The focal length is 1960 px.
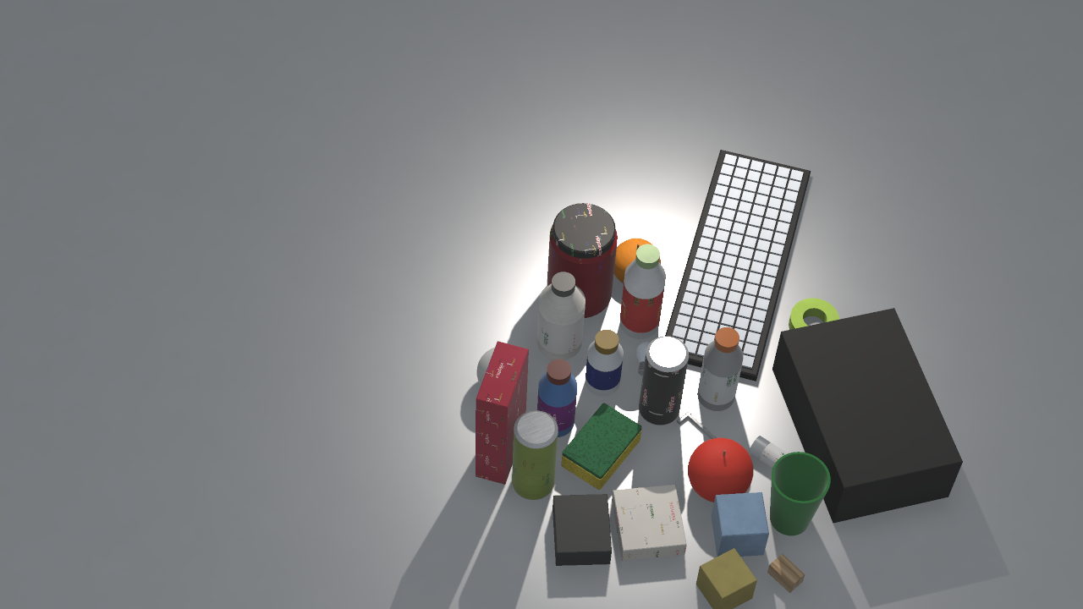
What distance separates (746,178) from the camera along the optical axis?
2.727m

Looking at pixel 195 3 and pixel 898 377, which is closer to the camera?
pixel 898 377

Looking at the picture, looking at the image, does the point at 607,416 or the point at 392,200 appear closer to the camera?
the point at 607,416

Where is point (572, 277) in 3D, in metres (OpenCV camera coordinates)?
(0.039, -0.035, 2.471)

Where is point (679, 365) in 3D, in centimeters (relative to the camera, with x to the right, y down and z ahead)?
(17.0, 7.5, 240.4)

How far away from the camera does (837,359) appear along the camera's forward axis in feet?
8.099

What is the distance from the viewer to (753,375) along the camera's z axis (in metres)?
2.542

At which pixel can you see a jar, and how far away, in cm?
[585,252], 247.9 cm

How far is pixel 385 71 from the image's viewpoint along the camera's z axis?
283.7 cm

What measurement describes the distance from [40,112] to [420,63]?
1.784ft

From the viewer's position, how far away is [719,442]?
2415 millimetres

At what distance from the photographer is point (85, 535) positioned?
2.394 m

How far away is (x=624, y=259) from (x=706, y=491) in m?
0.356

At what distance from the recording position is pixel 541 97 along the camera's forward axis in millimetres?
2818

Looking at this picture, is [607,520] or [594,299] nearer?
[607,520]

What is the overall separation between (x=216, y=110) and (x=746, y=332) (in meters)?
0.823

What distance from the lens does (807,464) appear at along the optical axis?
238.5 cm

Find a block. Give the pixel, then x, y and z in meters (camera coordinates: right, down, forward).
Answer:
(786, 573), at (0.296, 0.325, 2.371)

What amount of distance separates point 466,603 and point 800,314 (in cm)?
60.2
